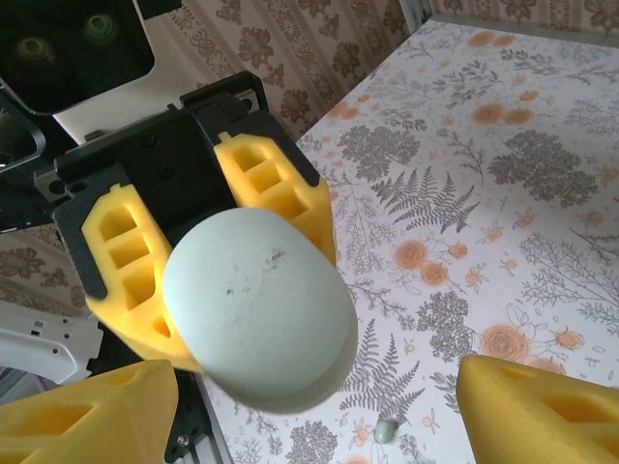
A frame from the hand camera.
If you measured from the camera, would point x=84, y=422 or point x=289, y=28 be closer? Answer: Point x=84, y=422.
does point x=601, y=116 exceed 200 mm in distance from the camera Answer: Yes.
How far into the scene is point x=365, y=326, counting from the camera? In mm, please. Answer: Roughly 449 mm.
Please report the distance between the lens and point x=392, y=384. In mm, please. Answer: Roughly 397 mm.
Please give distance of point x=268, y=79 from point x=392, y=384. In mm, please. Answer: Roughly 574 mm.
distance camera point x=190, y=20
In mm, please. Answer: Roughly 602 mm.
Point x=268, y=79: more than 390 mm from the lens or not? Answer: Yes.
